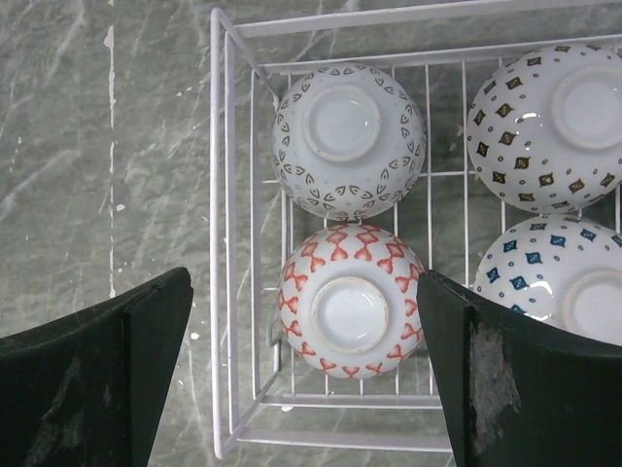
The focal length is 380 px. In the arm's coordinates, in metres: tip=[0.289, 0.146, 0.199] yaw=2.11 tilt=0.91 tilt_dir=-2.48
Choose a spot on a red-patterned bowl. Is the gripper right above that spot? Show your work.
Red-patterned bowl: at (348, 313)
Spot straight below the gripper: (337, 259)
Offset right in the picture ≈ 0.008 m
Offset up in the picture ≈ -0.034 m
Picture right, in the arm's axes = (cos(yaw), sin(yaw)) = (cos(2.11), sin(2.11)) = (-0.513, 0.858)
Picture up, in the arm's axes = (-sin(yaw), cos(yaw)) = (-0.858, -0.513)
Move = offset right × picture right + offset up × picture up = 0.008 × (-0.513, 0.858) + (-0.034) × (-0.858, -0.513) = (0.025, 0.024) m
New position = tip + move = (0.289, 0.146) + (0.025, 0.024) = (0.314, 0.170) m
Length of the move = √(0.025² + 0.024²) = 0.035 m
Lined up (within 0.02 m)? 0.035 ≥ 0.02, so no
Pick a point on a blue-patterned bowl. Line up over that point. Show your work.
Blue-patterned bowl: at (551, 269)
Spot straight below the gripper: (337, 259)
Offset right in the picture ≈ 0.132 m
Offset up in the picture ≈ -0.005 m
Picture right, in the arm's axes = (cos(yaw), sin(yaw)) = (cos(2.11), sin(2.11)) = (-0.513, 0.858)
Picture up, in the arm's axes = (-sin(yaw), cos(yaw)) = (-0.858, -0.513)
Move = offset right × picture right + offset up × picture up = 0.132 × (-0.513, 0.858) + (-0.005) × (-0.858, -0.513) = (-0.063, 0.116) m
New position = tip + move = (0.289, 0.146) + (-0.063, 0.116) = (0.226, 0.262) m
Length of the move = √((-0.063)² + 0.116²) = 0.132 m
Lined up before the move (within 0.02 m)? 0.132 ≥ 0.02, so no
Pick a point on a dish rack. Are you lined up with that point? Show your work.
Dish rack: at (312, 437)
Spot straight below the gripper: (337, 259)
Offset right in the picture ≈ -0.014 m
Offset up in the picture ≈ -0.111 m
Picture right, in the arm's axes = (cos(yaw), sin(yaw)) = (cos(2.11), sin(2.11)) = (-0.513, 0.858)
Picture up, in the arm's axes = (-sin(yaw), cos(yaw)) = (-0.858, -0.513)
Move = offset right × picture right + offset up × picture up = -0.014 × (-0.513, 0.858) + (-0.111) × (-0.858, -0.513) = (0.102, 0.045) m
New position = tip + move = (0.289, 0.146) + (0.102, 0.045) = (0.391, 0.191) m
Length of the move = √(0.102² + 0.045²) = 0.111 m
Lined up (within 0.02 m)? 0.111 ≥ 0.02, so no
